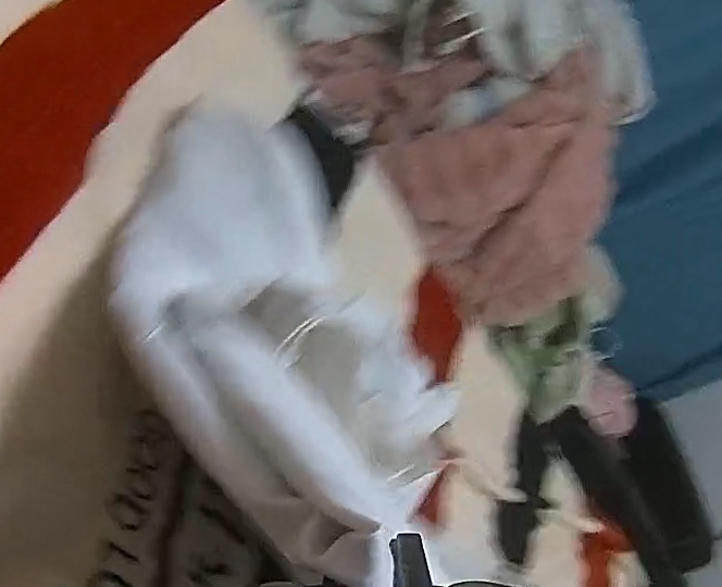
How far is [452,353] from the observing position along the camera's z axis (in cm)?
77.5

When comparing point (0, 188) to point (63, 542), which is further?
point (0, 188)

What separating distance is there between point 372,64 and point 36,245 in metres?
1.065

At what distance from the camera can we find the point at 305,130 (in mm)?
695

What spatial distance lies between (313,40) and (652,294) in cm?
125.3

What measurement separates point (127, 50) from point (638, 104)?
124.7 centimetres

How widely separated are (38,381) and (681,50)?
5.869 ft

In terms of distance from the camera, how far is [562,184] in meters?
1.357

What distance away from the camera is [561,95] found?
51.06 inches

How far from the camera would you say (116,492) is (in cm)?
29.4

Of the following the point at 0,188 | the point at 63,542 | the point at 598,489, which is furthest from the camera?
the point at 598,489

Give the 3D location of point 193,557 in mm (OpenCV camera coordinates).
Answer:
(-69, 106, 312)

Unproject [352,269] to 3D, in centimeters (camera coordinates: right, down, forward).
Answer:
(-0.7, -2.0, 64.8)

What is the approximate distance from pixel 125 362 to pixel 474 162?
0.998m

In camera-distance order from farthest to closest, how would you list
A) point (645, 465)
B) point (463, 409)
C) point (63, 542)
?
1. point (645, 465)
2. point (463, 409)
3. point (63, 542)

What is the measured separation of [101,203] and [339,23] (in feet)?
3.336

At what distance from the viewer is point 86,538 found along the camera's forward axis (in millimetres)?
267

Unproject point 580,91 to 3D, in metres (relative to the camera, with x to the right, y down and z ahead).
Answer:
(0.368, -0.346, 1.310)

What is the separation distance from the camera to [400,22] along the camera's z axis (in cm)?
129.7

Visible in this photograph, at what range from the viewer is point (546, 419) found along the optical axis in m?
1.519

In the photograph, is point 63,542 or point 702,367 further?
point 702,367

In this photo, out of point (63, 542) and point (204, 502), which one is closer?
point (63, 542)

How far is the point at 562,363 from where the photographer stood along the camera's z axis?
1597mm
